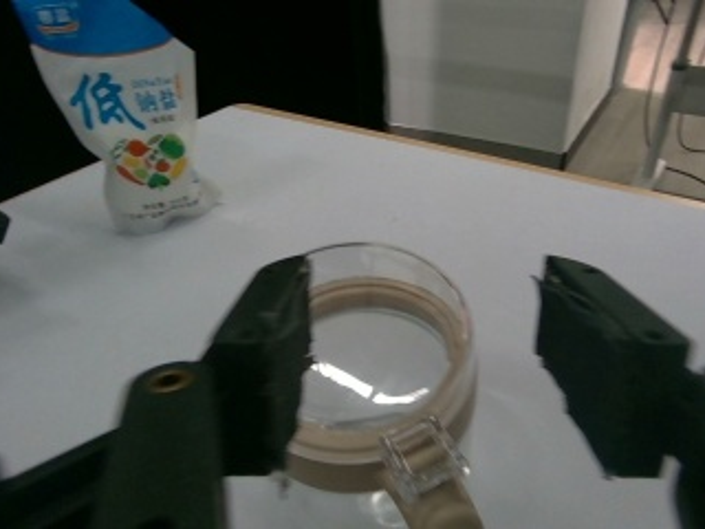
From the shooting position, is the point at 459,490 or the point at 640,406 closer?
the point at 640,406

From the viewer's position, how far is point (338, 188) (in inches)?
17.43

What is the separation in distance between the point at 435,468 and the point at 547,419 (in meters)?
0.136

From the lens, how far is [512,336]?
28.1 cm

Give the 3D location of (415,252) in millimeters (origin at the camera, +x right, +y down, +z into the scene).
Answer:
(47, -9, 355)

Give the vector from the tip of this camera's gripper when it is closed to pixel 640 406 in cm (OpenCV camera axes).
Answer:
(2.7, 1.5, -4.3)

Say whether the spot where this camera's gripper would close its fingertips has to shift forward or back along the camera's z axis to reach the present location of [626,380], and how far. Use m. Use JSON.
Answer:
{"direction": "back", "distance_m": 0.044}

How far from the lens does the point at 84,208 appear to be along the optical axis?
46.1 cm

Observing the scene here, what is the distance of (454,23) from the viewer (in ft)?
5.230

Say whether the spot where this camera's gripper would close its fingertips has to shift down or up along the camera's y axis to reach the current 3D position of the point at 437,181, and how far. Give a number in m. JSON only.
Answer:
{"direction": "up", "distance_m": 0.082}

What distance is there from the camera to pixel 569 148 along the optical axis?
1674 mm

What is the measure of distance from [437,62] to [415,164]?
1.411 meters

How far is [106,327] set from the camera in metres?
0.328

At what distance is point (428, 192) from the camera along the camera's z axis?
422 millimetres

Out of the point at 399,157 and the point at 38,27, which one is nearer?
the point at 38,27

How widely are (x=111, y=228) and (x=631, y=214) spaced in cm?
43.4

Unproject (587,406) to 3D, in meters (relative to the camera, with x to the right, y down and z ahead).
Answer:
(0.040, 0.024, 0.078)

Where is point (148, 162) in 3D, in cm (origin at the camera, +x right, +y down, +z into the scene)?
(-15.5, -7.8, 37.6)

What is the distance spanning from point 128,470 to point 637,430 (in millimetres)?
70

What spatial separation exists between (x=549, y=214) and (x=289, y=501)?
285 millimetres

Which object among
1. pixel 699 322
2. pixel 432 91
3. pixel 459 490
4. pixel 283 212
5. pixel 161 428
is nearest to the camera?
pixel 161 428

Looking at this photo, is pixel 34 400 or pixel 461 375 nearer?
pixel 461 375

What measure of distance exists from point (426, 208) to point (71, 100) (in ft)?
0.907

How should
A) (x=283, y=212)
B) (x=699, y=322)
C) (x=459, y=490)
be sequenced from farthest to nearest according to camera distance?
(x=283, y=212), (x=699, y=322), (x=459, y=490)

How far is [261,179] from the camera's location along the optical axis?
0.473 meters

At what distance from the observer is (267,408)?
75 mm

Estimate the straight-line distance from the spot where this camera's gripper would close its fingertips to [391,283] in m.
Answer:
0.075
